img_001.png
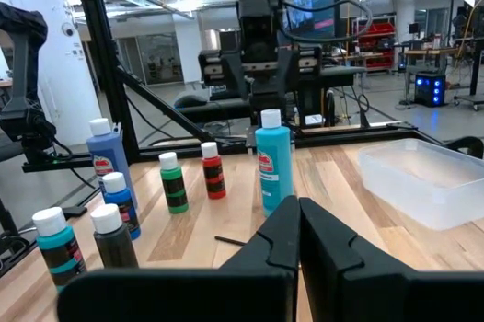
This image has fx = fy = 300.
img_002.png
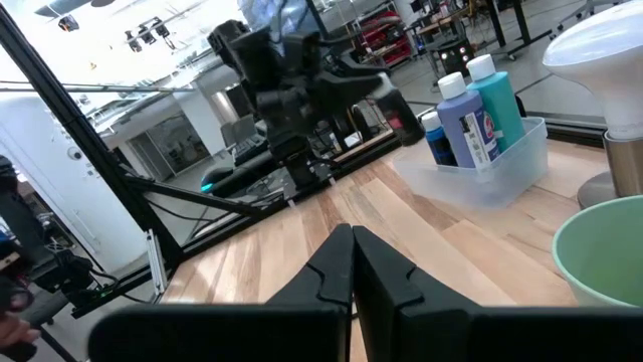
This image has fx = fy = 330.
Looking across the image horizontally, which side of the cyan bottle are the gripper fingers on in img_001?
Right.
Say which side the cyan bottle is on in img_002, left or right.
Right.
